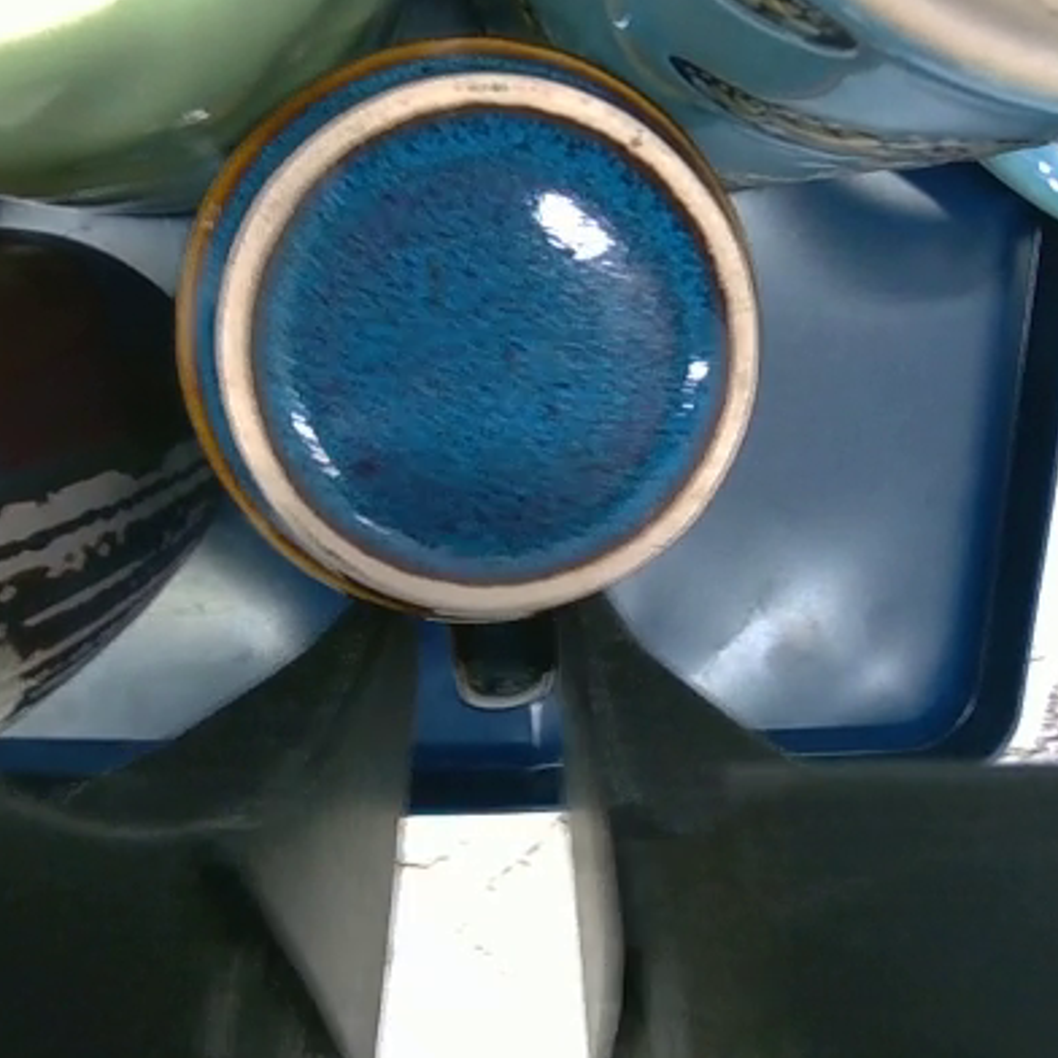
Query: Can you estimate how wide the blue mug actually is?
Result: 0.053 meters.
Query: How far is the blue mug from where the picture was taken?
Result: 0.097 meters.
